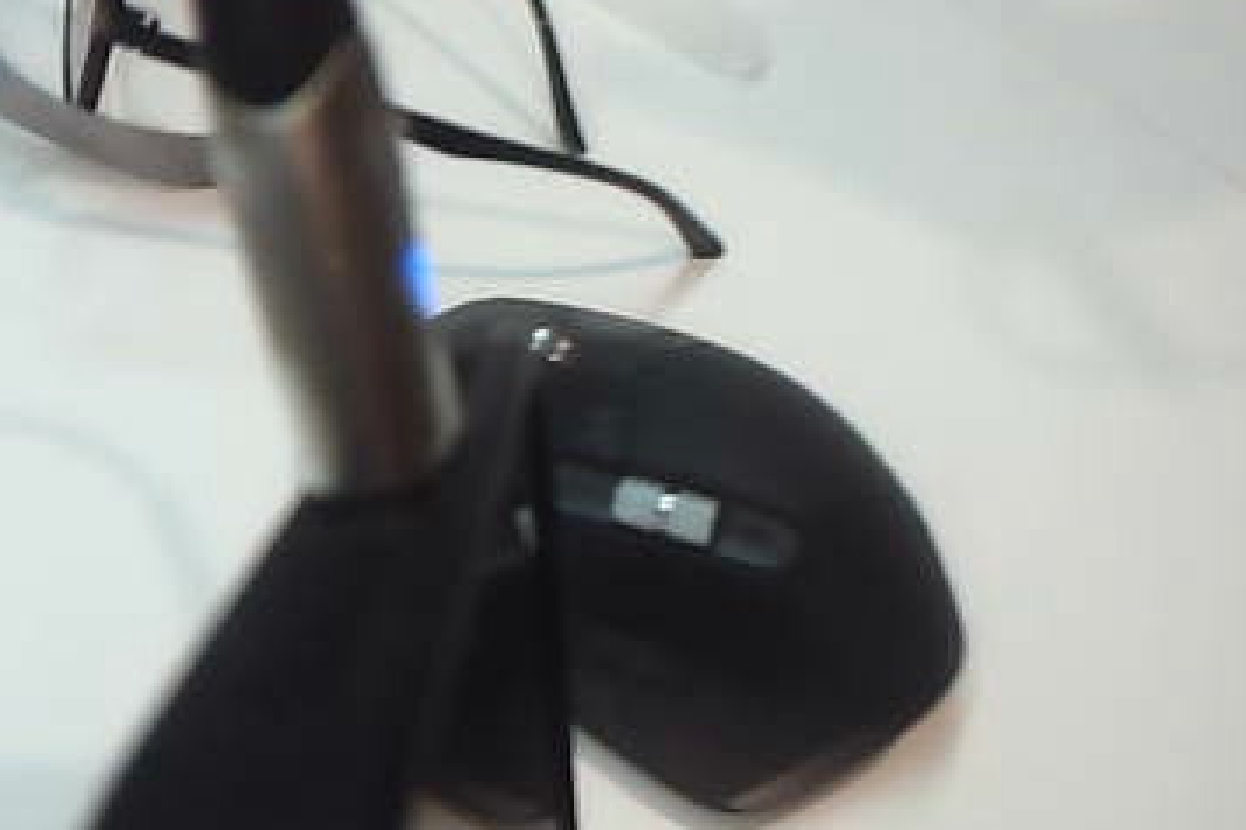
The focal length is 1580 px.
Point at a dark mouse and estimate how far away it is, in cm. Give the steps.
Position in the image: (761, 611)
Edge pixels: (645, 323), (811, 788)
Apparent size = sqrt((811 - 645)^2 + (788 - 323)^2) = 494 px
Actual size ≈ 9.1 cm
Depth = focal length * actual size / apparent size = 1580 * 9.1 / 494 = 29.1 cm
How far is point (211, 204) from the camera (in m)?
0.321
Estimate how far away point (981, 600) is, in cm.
33.7
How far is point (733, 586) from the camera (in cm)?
26.4
